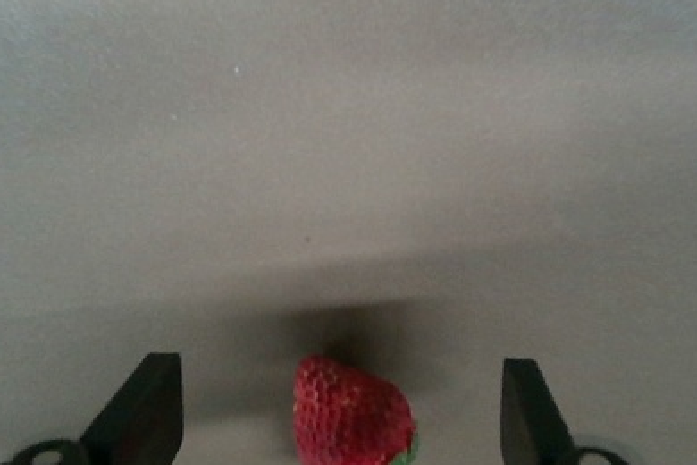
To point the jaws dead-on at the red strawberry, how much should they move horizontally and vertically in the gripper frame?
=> 3 mm right; 10 mm down
